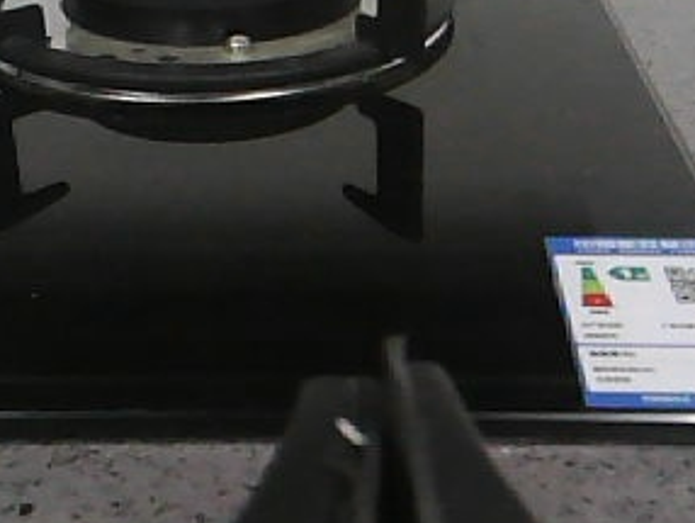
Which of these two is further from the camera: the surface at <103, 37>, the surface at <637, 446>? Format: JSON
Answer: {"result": "surface at <103, 37>"}
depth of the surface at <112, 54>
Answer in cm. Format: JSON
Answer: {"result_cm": 38.3}
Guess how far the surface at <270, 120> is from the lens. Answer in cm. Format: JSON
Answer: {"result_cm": 35.8}
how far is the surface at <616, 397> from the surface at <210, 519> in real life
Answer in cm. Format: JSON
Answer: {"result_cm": 8.2}
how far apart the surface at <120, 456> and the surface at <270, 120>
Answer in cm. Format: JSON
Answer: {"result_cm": 14.7}
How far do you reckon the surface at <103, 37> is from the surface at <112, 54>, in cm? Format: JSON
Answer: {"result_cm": 1.5}
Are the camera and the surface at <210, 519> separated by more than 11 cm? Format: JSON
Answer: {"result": true}
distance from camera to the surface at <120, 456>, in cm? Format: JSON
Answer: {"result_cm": 23.6}
